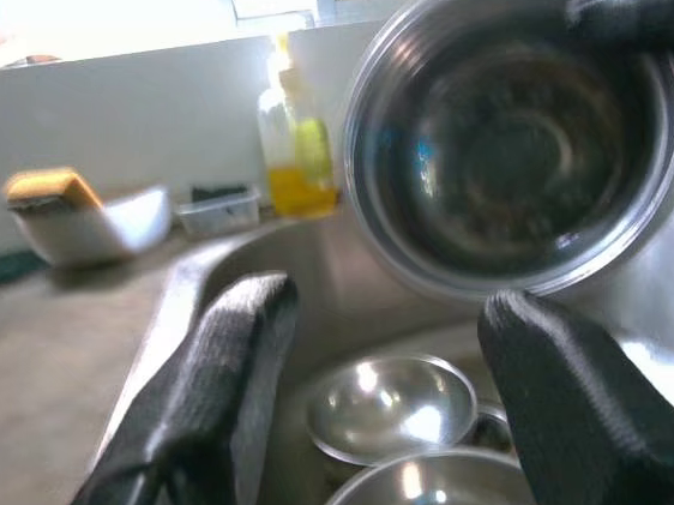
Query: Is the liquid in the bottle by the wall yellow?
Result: Yes, it is yellow.
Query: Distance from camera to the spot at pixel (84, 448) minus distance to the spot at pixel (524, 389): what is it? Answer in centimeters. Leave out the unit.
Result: 12.5
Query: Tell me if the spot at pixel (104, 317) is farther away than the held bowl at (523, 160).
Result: yes
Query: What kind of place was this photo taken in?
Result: It was taken at a sink with a counter beside it, most likely in a kitchen.
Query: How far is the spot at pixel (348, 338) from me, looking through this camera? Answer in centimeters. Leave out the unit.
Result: 55.2
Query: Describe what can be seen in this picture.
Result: Two dark gripper fingers reach in from the bottom, with shiny metal bowls lying between them and a big round metal vessel raised at the upper right. Behind them, along a pale wall, are a clear bottle, a small clear container, and a white bowl with a sponge-like item on it.
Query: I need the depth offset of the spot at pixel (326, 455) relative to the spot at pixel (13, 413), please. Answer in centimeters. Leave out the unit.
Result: 15.8
